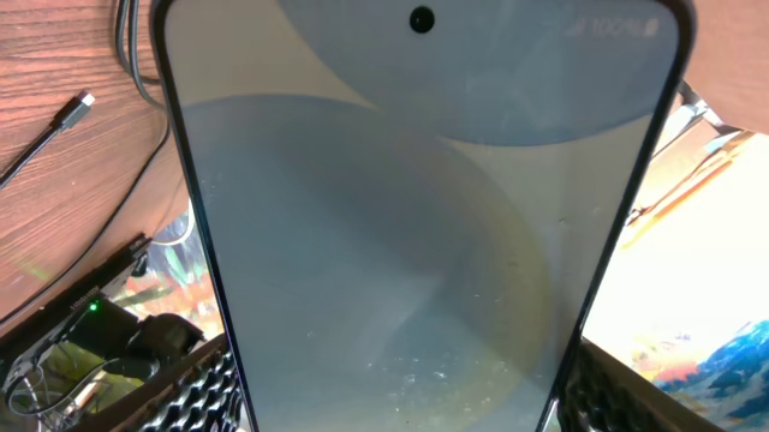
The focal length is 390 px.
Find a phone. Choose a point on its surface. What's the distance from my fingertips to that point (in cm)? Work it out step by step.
Where the fingertips would meet: pixel (381, 355), depth ≈ 9.5 cm
Phone: pixel (397, 241), depth ≈ 6.9 cm
Forward = object depth − fingertip depth = 6.9 − 9.5 = -2.6 cm
Right of the fingertips ≈ 0.3 cm
Down from the fingertips ≈ -2.9 cm
Distance = √(forward² + right² + down²) = √((-2.6)² + 0.3² + (-2.9)²) = 3.9 cm
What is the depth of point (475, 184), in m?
0.064
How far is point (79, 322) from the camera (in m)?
0.483
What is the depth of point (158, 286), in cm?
123.1
